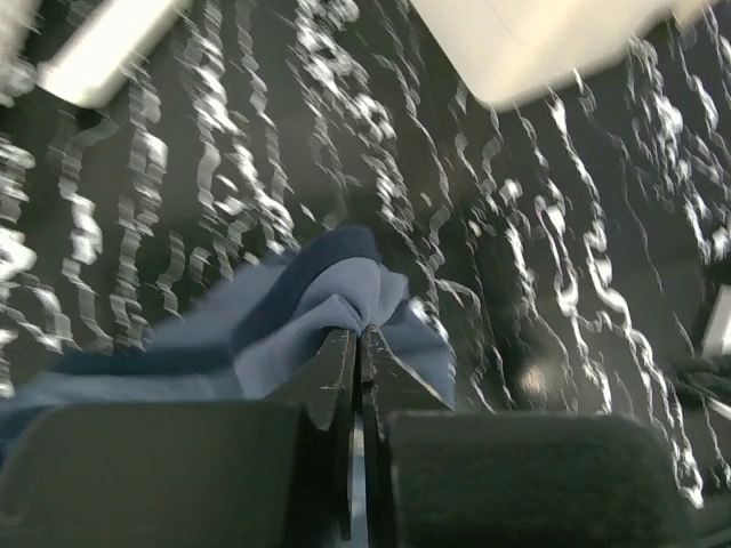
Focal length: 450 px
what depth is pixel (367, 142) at 39.4 centimetres
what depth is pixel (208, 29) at 39.9 centimetres
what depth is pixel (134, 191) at 35.0 centimetres
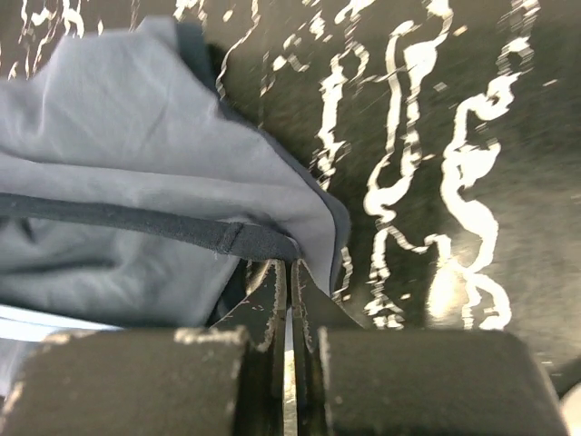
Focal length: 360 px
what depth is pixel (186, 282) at 20.7 centimetres
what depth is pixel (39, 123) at 21.5 centimetres
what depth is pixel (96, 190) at 19.6 centimetres
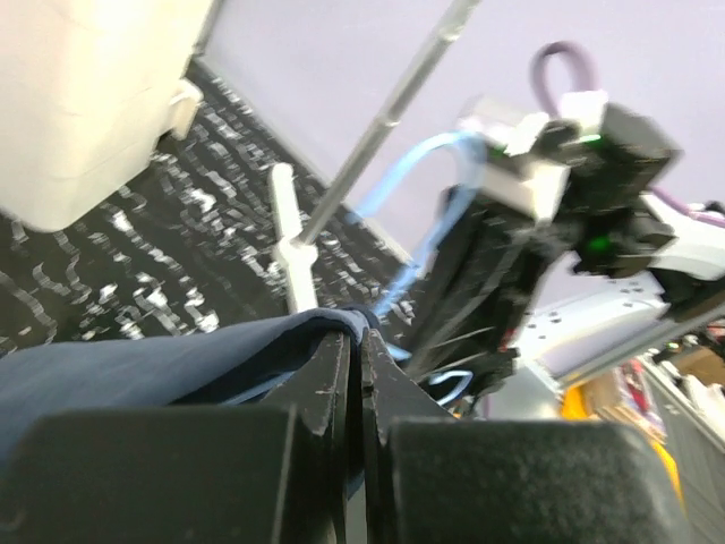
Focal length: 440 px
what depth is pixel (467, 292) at 26.5 centimetres
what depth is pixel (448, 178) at 82.1 centimetres
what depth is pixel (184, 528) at 2.9 centimetres
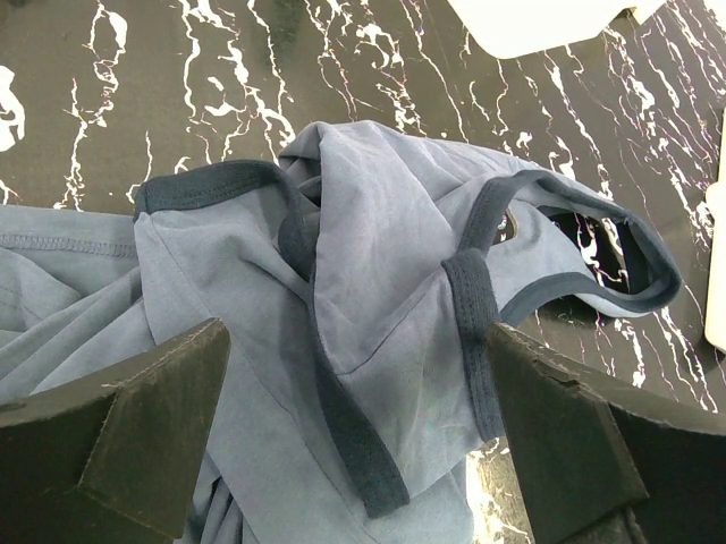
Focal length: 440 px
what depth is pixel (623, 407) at 7.2 centimetres
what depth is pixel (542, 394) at 10.0 centimetres
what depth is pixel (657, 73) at 49.9 centimetres
